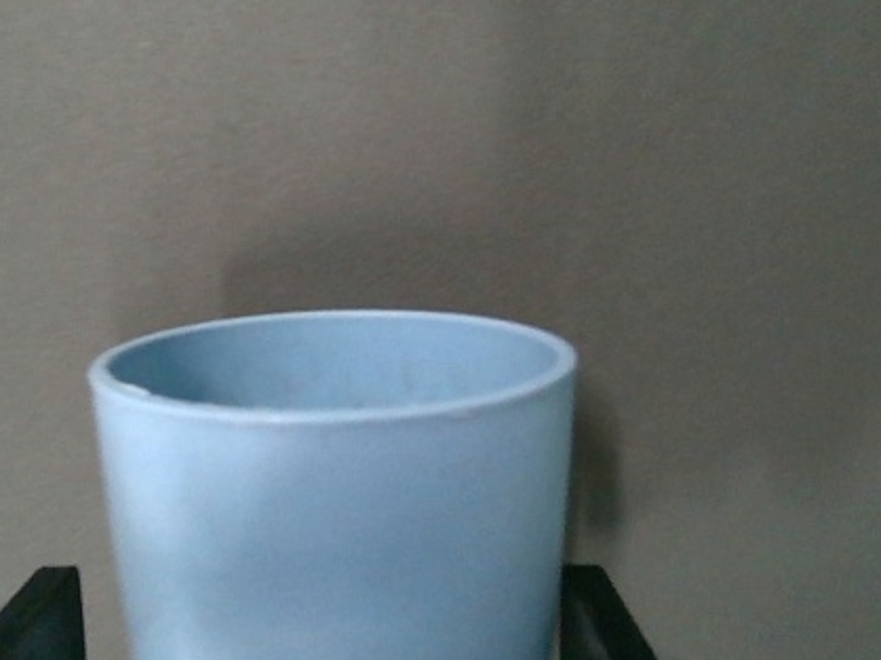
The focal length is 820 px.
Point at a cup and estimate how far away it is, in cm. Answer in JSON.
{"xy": [338, 483], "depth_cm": 11.3}
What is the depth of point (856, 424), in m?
0.175
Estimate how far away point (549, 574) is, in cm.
14.2
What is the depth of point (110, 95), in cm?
18.1
